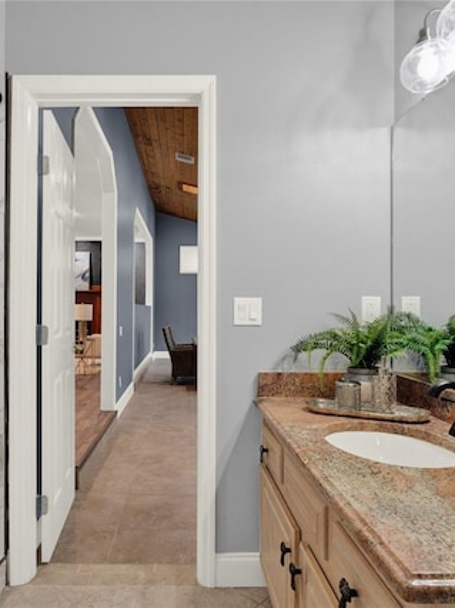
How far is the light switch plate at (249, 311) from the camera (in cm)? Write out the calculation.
Endpoints: (233, 311), (262, 311)
True span ≈ 12.5 cm
Span in pixels = 262 - 233 = 29 px
Focal length ≈ 450 px
Distance = focal length · true span / span in pixels = 450 · 12.5 / 29 = 194.0 cm
